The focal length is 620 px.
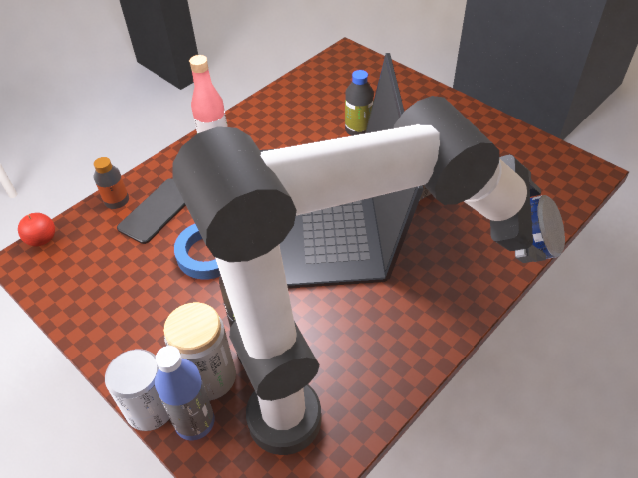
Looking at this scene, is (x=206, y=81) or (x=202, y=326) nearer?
(x=202, y=326)

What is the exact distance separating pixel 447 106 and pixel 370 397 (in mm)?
459

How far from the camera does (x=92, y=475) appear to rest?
1456mm

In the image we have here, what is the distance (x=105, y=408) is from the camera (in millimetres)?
1565

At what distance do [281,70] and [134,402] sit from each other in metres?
1.923

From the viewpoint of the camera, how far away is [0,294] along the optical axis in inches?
71.29

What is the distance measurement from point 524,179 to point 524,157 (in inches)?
19.44

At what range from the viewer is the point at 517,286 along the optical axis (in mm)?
1033

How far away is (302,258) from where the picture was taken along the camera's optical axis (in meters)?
1.069

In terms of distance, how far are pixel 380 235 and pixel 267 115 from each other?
0.437 m

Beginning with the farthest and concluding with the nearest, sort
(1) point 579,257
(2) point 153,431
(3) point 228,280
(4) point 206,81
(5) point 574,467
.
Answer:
(1) point 579,257
(5) point 574,467
(4) point 206,81
(2) point 153,431
(3) point 228,280

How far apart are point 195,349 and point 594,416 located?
1.135m

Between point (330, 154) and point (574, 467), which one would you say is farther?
point (574, 467)

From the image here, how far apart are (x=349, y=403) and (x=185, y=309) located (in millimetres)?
276

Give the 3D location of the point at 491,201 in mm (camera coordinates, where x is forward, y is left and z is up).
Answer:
(701, -196, 42)

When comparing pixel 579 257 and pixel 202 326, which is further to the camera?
pixel 579 257

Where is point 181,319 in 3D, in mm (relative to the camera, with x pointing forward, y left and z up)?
(831, 184, -108)

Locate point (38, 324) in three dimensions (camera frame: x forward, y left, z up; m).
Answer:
(1.012, 0.459, -0.139)

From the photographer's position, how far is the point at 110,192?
1144 mm

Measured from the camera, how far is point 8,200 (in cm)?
206.4

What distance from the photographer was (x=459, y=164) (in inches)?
24.09

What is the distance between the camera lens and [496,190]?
690 mm

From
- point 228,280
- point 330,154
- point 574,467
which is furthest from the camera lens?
point 574,467
